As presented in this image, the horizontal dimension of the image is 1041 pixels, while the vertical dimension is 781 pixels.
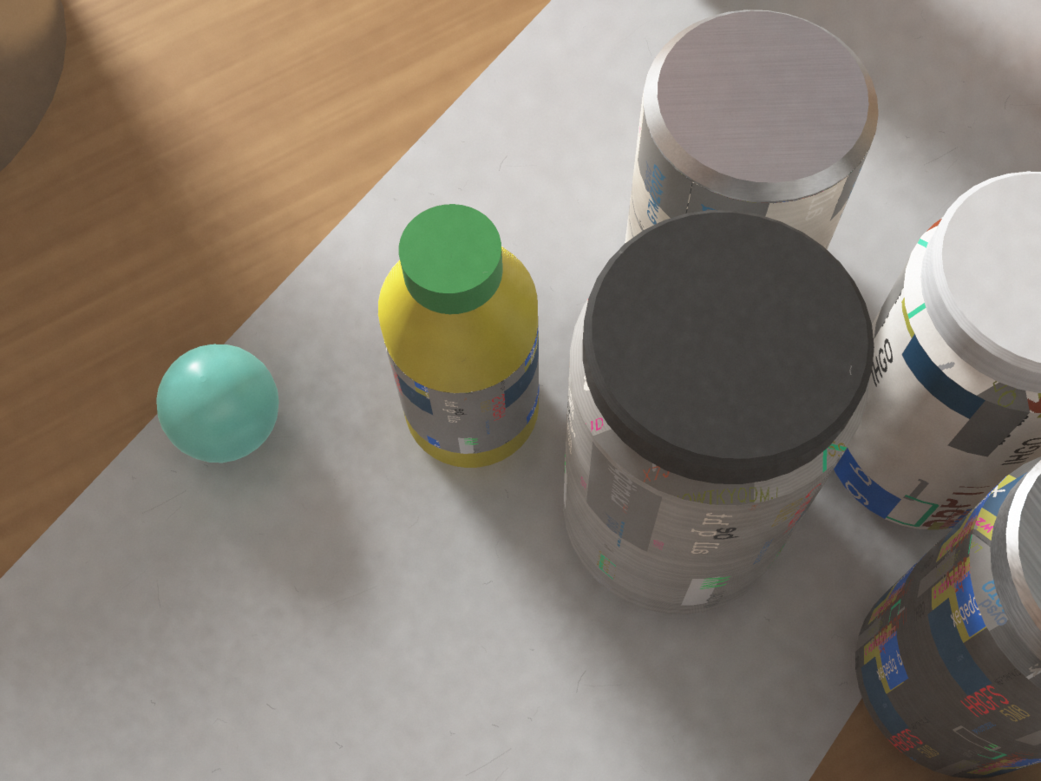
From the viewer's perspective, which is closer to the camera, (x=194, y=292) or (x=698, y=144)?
(x=698, y=144)

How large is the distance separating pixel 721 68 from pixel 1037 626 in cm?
19.7

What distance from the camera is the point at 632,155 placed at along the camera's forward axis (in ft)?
1.644

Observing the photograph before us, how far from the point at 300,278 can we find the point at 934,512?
0.254 meters

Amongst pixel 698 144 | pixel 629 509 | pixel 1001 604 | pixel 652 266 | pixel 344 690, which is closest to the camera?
pixel 1001 604

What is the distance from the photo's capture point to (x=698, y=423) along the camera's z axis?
296 mm

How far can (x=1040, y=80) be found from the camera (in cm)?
51.3

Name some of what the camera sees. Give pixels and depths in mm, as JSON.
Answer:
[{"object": "jar", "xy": [708, 404], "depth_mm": 298}, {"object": "can", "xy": [753, 123], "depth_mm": 374}]

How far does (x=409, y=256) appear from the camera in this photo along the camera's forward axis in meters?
0.350

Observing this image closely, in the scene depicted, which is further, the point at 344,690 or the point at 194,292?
the point at 194,292

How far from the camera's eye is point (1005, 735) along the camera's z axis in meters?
0.327

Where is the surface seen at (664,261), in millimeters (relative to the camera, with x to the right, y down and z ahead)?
(38, -34, 314)

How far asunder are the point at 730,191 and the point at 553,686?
17.7 centimetres

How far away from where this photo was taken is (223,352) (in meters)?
0.425

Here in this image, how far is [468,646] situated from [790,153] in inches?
7.77

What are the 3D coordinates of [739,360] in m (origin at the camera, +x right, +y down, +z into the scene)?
(0.055, -0.008, 0.302)

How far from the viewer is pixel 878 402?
38.0 centimetres

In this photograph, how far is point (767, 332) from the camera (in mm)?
305
